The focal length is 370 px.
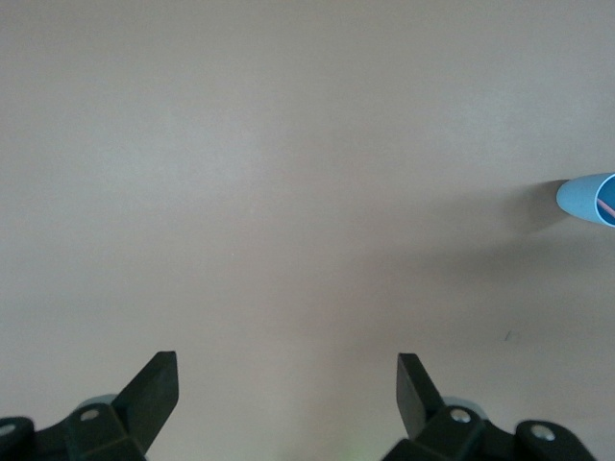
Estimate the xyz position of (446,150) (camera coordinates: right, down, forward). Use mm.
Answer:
(220, -137, 602)

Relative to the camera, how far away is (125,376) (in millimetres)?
670

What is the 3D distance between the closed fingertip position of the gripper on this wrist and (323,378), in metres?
0.538

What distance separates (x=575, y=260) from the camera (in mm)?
625

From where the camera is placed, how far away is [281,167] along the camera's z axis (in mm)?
611

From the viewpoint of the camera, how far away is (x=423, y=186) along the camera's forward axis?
0.612 meters

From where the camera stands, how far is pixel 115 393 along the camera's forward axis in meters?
0.676

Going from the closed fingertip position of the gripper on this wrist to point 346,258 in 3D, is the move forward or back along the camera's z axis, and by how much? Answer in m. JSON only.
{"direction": "forward", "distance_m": 0.467}

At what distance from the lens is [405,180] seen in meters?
0.610

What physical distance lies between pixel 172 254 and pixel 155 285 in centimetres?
6.6

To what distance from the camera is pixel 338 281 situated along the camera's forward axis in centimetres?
63.8

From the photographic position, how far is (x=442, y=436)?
0.098 metres

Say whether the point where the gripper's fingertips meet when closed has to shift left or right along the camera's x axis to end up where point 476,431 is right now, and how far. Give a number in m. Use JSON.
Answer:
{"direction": "right", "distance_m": 0.055}

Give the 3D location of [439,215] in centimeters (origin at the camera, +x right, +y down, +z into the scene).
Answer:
(21.4, -3.2, 61.8)

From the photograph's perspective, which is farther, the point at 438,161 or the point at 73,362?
the point at 73,362

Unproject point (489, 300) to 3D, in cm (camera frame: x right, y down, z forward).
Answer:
(30.8, 11.3, 63.8)

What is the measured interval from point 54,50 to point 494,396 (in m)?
0.945

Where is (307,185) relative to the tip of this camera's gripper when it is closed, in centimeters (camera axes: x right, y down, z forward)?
(0.5, -14.3, 45.0)

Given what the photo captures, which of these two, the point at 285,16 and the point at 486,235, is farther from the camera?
the point at 486,235

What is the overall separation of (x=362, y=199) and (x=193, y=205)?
28.2 cm

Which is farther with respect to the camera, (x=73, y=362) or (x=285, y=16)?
(x=73, y=362)

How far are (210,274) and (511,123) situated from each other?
1.818 ft

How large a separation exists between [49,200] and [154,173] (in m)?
0.188

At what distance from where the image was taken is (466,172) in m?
0.607

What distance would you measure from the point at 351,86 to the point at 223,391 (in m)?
0.570
